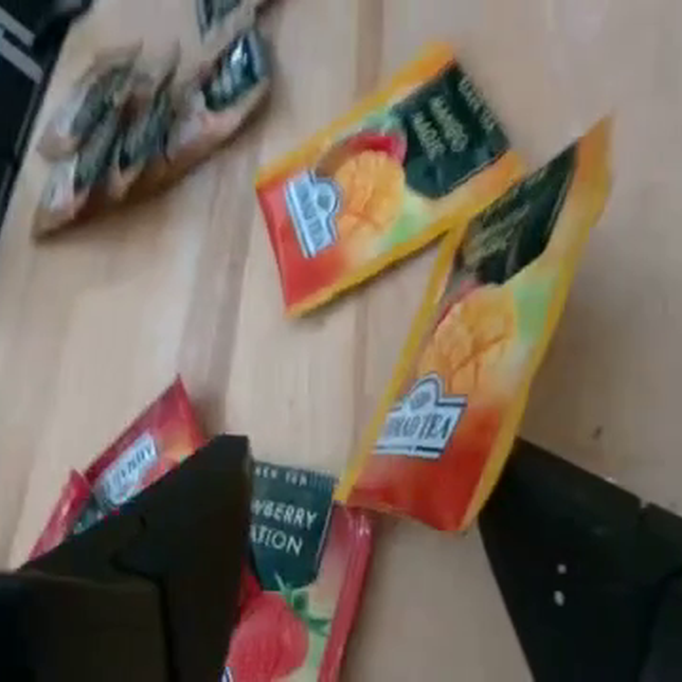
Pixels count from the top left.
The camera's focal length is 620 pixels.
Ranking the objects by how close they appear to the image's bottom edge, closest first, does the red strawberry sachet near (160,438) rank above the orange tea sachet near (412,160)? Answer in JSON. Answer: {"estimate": "yes"}
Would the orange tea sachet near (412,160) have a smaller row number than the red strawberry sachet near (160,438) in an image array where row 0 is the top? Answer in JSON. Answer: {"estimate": "yes"}
